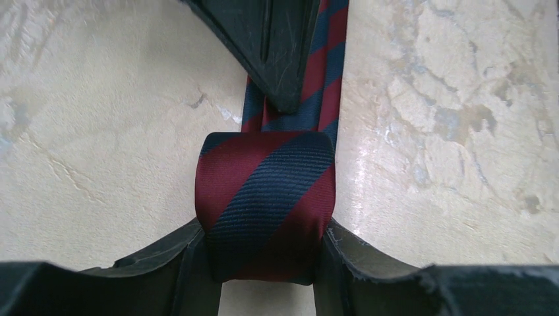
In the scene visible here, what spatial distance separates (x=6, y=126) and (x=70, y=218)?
67 millimetres

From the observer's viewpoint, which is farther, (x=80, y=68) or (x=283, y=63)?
(x=80, y=68)

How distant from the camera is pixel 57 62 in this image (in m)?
0.176

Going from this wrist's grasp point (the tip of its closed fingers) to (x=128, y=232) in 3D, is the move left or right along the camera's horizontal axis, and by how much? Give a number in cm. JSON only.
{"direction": "left", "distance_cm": 8.0}

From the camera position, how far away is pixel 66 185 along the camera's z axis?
16.0cm

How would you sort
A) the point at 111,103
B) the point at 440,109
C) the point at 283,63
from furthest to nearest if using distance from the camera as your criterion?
the point at 440,109 > the point at 111,103 > the point at 283,63

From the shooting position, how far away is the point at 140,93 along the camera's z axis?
177 millimetres

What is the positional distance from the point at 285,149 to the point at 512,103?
0.200 metres

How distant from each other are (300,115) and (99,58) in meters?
0.133

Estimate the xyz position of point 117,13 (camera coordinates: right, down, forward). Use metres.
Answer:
(-0.110, -0.097, 0.188)

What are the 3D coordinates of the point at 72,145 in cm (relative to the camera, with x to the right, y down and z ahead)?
(-12.4, -0.8, 16.6)

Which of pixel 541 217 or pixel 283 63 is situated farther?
pixel 541 217

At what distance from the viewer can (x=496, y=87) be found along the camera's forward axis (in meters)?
0.208

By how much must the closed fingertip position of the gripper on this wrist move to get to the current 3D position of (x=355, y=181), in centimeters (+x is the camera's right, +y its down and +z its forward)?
(5.3, -1.0, 3.2)

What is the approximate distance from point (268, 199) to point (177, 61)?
134 mm

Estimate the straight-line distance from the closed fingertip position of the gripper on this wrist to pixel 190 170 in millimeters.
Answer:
56

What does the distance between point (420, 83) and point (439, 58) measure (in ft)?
0.088

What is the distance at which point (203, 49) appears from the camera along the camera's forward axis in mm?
189

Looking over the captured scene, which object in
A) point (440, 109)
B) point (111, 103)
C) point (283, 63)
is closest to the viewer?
point (283, 63)

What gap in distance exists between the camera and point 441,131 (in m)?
0.195

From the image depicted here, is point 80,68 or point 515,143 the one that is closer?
point 80,68

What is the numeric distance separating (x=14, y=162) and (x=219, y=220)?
147 millimetres

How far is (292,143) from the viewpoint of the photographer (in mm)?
105

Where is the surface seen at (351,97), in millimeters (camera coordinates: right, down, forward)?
(46, -42, 193)

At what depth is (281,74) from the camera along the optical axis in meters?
0.156

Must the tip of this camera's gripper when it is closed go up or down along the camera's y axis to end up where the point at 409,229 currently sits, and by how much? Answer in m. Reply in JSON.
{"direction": "down", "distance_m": 0.020}

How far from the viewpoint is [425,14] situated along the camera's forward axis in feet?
0.708
